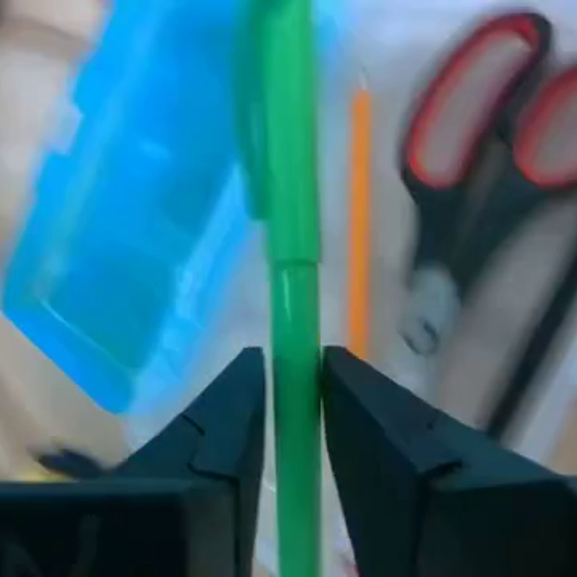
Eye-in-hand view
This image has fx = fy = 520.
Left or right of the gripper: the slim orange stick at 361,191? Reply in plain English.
Going by the photo, right.
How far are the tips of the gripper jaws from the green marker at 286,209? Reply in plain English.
My estimate: 1.4 inches.
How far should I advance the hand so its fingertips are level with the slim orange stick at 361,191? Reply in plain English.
Still 4.4 inches.
